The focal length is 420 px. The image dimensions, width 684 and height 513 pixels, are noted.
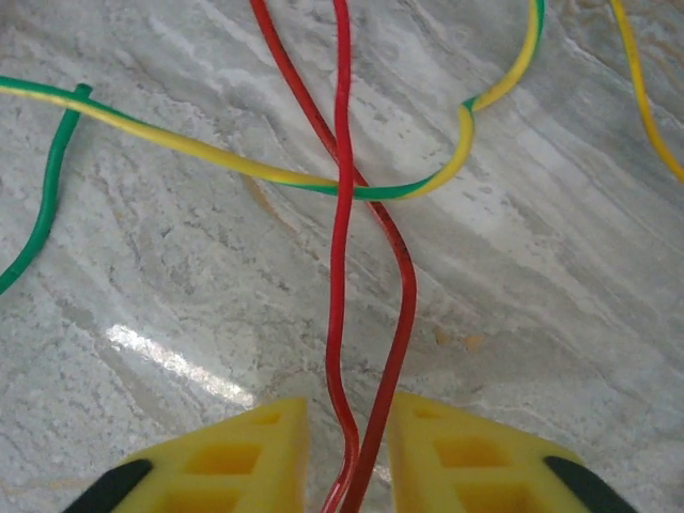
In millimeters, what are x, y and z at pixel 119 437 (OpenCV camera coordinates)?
(-58, 47, 107)

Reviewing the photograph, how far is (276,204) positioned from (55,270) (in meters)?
0.06

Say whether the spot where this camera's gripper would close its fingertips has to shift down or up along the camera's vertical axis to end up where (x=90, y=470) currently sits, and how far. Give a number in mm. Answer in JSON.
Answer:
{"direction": "down", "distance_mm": 21}

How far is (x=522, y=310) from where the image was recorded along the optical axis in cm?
9.9

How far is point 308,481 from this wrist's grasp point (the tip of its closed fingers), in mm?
26

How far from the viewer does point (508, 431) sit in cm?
7.2

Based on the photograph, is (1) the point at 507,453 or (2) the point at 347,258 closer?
(1) the point at 507,453

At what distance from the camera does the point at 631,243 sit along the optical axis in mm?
97

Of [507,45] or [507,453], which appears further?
[507,45]

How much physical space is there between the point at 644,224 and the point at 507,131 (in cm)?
3.9

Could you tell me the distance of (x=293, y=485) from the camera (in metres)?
0.07

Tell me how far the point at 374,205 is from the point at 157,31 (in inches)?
2.64

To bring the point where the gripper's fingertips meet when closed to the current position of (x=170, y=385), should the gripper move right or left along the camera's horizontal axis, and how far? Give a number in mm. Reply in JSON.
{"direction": "left", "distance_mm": 45}

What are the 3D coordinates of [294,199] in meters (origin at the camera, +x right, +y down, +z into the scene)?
(-0.012, -0.014, 0.100)

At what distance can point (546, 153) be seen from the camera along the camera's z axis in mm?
96

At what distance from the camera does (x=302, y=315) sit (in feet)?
0.34

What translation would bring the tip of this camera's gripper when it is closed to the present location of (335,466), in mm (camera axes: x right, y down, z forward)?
(-3, 17, 11)

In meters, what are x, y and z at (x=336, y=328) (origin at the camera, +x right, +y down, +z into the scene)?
(-0.002, 0.017, 0.101)

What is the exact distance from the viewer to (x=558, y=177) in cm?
9.7

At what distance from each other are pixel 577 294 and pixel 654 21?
2.51 inches

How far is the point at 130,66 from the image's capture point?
101mm

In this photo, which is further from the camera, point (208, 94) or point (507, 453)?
point (208, 94)

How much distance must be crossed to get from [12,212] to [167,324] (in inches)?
1.92

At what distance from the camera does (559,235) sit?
0.10m
